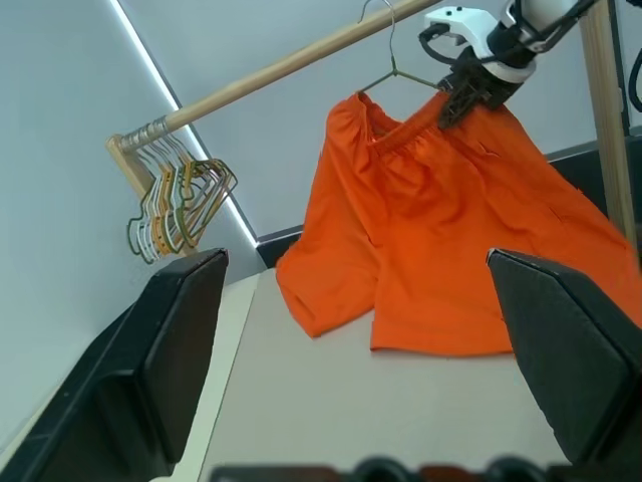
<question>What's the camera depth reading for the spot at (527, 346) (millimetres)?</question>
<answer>87 mm</answer>
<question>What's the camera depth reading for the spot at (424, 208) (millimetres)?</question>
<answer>530 mm</answer>
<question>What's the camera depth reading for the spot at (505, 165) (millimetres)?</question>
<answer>467 mm</answer>
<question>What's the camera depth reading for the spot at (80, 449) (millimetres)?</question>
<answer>57 mm</answer>
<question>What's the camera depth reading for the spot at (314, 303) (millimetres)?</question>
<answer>530 mm</answer>
